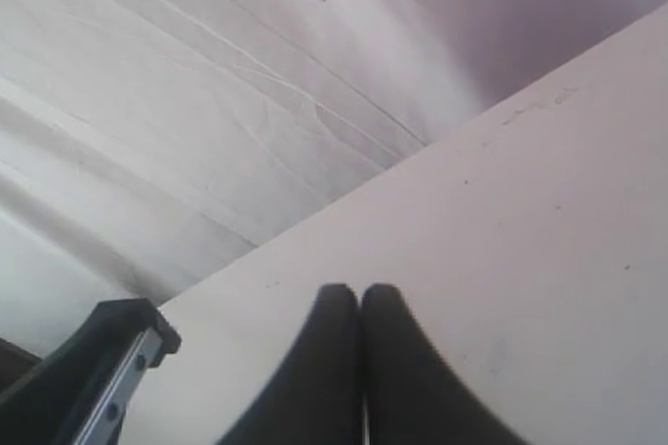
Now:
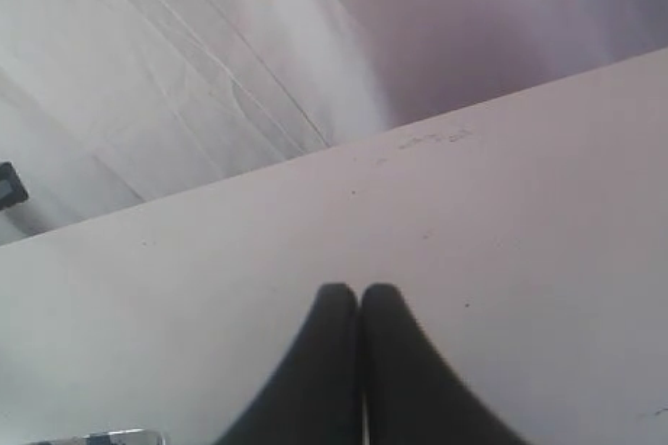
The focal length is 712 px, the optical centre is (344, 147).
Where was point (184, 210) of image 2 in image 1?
[299, 243]
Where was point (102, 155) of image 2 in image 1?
[208, 211]
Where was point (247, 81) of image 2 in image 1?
[328, 102]
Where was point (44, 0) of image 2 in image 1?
[121, 75]
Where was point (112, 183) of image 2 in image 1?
[223, 236]
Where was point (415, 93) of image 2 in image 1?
[502, 67]
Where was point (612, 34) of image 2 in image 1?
out of view
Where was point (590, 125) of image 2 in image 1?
out of view
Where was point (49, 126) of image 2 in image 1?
[154, 195]
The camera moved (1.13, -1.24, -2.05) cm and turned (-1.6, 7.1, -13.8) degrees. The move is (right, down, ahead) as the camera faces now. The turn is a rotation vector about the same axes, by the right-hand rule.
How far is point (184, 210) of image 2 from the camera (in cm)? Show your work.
In image 1: (299, 243)
Lens distortion: small
With the camera's turn undone = (299, 243) rotated by (1.6, -7.1, 13.8) degrees = (191, 200)
Disparity in y = 200 - 210 = -10 px
Pixels from centre = 200 - 147 = 53 px
Depth = (focal length * move down - pixels from centre * move ahead) / disparity = (712 * (-1.24) - 53 * (-2.05)) / (-10) = (-882.88 - (-108.65)) / (-10) = -774.23 / (-10) = 77.4 cm
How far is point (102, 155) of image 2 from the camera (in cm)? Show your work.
In image 1: (208, 211)
Lens distortion: small
With the camera's turn undone = (208, 211) rotated by (1.6, -7.1, 13.8) degrees = (105, 147)
Disparity in y = 147 - 155 = -8 px, too small to triangulate
Depth ~ 103.3 cm
